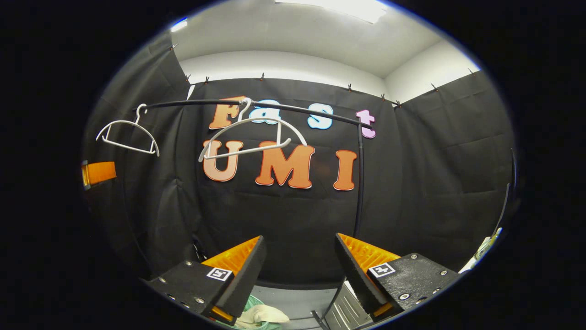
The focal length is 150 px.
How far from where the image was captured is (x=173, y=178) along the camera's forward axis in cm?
87.5

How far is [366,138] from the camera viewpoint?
108.8 centimetres

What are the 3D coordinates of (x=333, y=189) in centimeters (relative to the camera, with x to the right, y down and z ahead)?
(29.2, 16.8, 102.0)

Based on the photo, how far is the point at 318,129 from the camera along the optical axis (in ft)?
3.535

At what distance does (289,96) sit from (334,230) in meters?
1.286

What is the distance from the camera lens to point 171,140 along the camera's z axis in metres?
0.868

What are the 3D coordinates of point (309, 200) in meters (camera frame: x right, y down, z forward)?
(0.109, 0.257, 0.997)

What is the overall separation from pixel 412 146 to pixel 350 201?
81.6 cm

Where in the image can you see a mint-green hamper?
(253, 303)

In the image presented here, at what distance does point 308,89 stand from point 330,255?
1611 mm

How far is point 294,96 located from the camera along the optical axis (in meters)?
1.115

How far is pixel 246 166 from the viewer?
101.3 cm

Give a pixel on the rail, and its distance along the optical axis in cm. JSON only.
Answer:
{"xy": [201, 102], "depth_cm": 37.1}

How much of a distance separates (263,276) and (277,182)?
918 mm

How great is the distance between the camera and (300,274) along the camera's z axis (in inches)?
34.92

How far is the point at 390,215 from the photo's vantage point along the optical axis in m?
0.994
